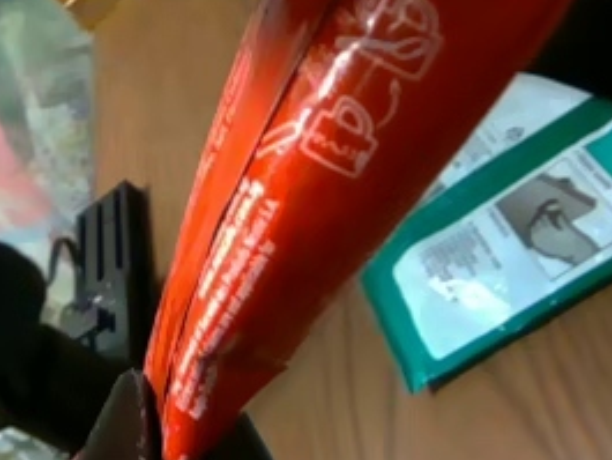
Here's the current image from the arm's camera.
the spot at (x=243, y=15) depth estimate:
26 in
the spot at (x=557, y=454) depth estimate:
13 in
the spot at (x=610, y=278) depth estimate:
14 in
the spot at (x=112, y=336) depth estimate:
19 in
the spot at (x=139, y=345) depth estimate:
19 in
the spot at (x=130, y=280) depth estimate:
21 in
